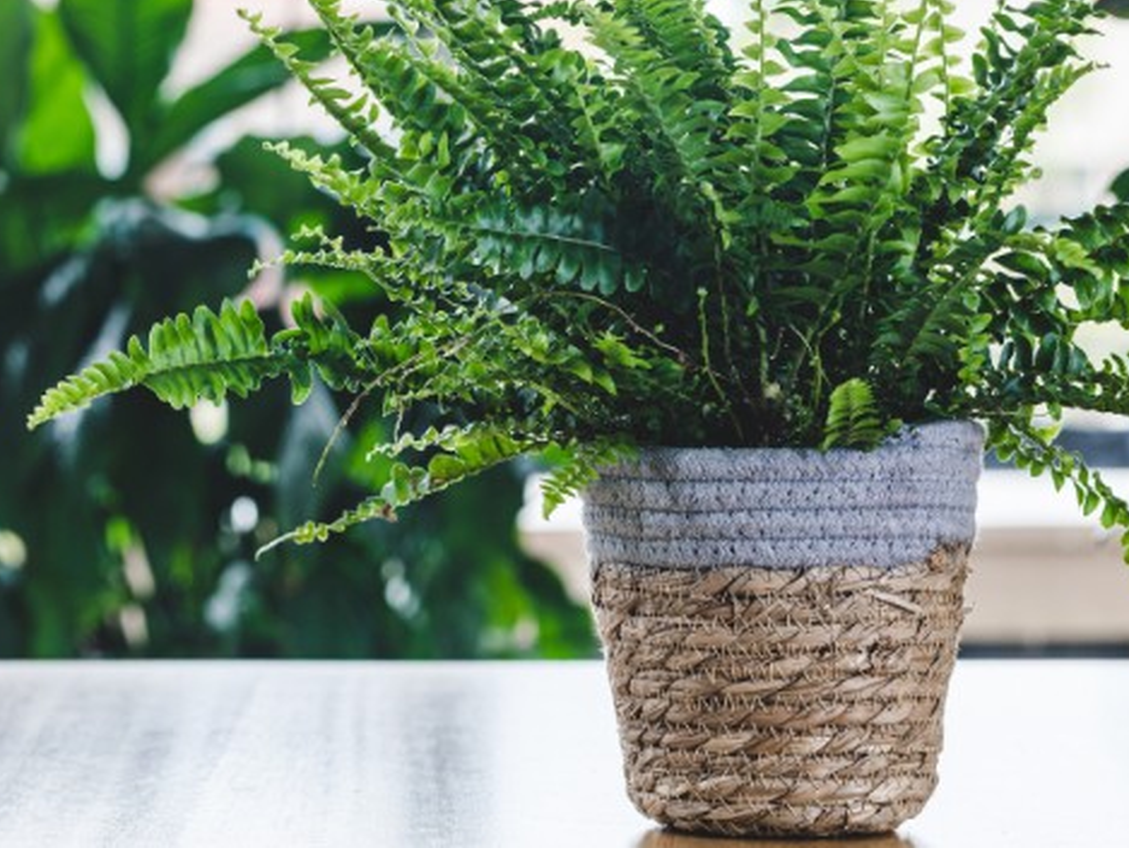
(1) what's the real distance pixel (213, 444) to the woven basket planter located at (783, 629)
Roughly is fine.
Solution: Around 1.0 m
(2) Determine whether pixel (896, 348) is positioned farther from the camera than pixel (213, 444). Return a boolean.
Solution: False
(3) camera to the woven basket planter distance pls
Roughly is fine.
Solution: Around 1.2 m
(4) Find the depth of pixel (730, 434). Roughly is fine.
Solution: Around 1.2 m
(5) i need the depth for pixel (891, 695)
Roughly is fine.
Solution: Around 1.2 m
